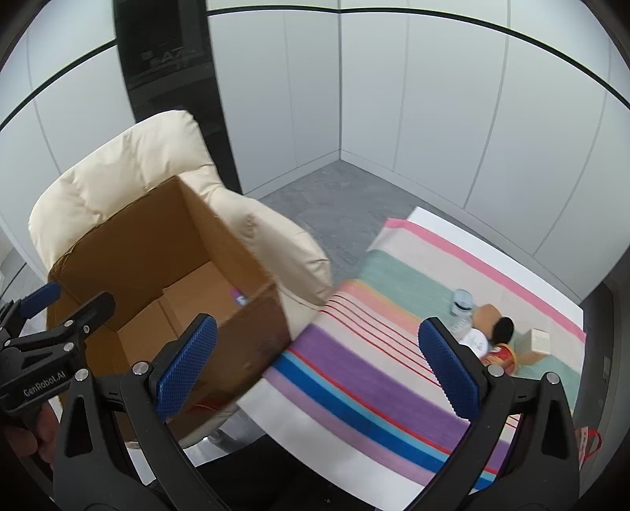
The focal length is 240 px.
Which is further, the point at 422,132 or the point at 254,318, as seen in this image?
the point at 422,132

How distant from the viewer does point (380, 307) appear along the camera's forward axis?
37.2 cm

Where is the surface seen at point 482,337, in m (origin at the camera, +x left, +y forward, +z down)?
(-0.266, 0.302, 0.143)

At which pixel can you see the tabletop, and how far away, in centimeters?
[487,254], 43.0 centimeters

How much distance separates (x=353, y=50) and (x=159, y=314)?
4.798ft

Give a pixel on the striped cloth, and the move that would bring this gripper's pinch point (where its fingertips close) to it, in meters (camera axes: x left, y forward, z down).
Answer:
(354, 354), offset (-0.054, 0.193, 0.117)

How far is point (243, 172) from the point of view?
3.836ft

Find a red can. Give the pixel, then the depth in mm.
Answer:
(499, 356), 244 mm

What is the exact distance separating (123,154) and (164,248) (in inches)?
10.94

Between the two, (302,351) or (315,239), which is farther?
(315,239)

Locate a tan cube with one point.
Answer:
[536, 341]

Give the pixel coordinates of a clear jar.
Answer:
[461, 301]

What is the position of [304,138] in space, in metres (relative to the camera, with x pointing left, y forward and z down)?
(0.064, 1.312, -0.633)

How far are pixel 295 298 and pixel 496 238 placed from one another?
1.149 m

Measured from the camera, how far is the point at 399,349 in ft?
1.055

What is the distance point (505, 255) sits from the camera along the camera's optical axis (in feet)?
1.391

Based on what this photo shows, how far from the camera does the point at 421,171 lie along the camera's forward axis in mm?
1190

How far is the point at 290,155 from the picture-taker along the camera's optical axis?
1.313 meters

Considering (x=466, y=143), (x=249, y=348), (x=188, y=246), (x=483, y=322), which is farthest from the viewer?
(x=466, y=143)

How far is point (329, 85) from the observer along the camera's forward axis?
3.866 ft

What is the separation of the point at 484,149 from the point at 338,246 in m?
0.832

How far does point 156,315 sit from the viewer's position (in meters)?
0.398
